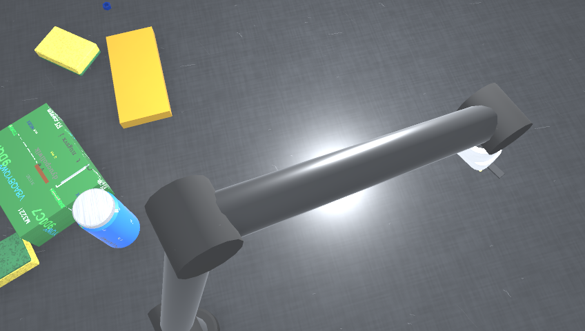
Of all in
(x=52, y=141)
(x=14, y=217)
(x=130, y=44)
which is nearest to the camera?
(x=14, y=217)

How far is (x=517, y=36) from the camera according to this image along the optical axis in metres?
1.017

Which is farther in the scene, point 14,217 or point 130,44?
point 130,44

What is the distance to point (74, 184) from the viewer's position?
32.09 inches

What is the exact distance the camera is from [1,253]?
79.9cm

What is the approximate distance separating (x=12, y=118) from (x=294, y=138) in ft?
1.890

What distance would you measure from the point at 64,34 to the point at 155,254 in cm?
52.6

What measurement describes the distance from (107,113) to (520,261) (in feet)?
2.747

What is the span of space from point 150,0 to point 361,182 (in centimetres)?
84.8

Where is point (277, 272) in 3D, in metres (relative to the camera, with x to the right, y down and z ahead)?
(-0.026, 0.187, 0.817)

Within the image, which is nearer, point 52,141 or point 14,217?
point 14,217

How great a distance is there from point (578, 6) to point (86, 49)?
1087 mm

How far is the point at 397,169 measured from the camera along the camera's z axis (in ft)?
1.451

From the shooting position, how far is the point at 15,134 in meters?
0.855

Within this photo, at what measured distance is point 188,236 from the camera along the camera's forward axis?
1.104 ft

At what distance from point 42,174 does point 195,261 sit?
24.09 inches

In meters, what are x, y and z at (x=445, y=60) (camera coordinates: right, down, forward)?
(0.328, -0.225, 0.994)

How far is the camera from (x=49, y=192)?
809mm

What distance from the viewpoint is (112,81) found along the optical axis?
979 millimetres

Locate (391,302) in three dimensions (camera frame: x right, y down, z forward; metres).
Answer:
(0.169, 0.234, 0.795)

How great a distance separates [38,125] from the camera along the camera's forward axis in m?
0.863

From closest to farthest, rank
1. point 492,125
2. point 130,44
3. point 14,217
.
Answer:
point 492,125 → point 14,217 → point 130,44

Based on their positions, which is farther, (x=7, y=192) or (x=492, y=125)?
(x=7, y=192)
